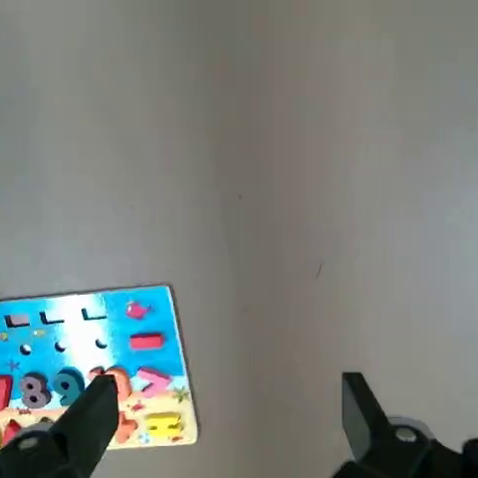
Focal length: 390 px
Prompt: Please find the distance between the toy board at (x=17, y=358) and the gripper's fingertips.
Response: Approx. 13.9 in

